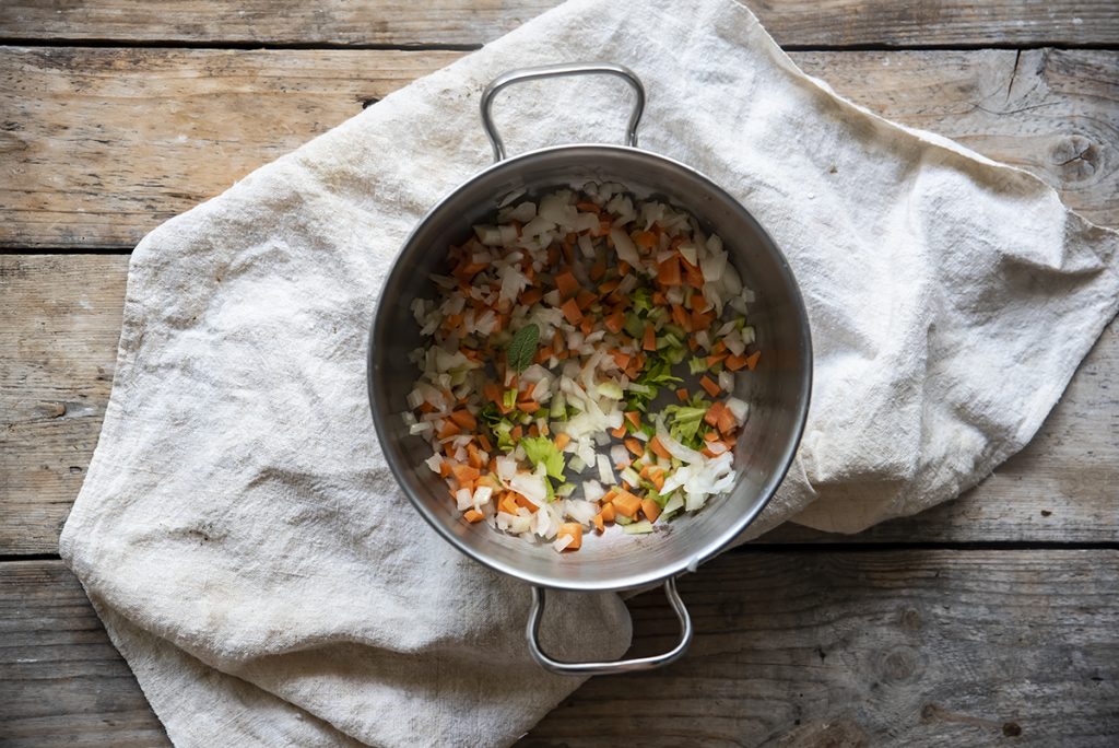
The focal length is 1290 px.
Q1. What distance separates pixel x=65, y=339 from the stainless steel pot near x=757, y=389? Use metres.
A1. Approximately 0.371 m

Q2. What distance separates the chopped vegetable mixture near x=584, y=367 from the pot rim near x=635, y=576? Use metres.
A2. Approximately 0.124 m

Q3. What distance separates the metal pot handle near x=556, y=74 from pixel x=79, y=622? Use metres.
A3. Approximately 0.384 m

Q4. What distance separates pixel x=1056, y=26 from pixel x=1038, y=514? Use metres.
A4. Approximately 0.271 m

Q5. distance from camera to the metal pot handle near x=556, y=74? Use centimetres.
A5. Approximately 59.5 cm

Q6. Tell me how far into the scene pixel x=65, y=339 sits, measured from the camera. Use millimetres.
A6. Approximately 694 mm

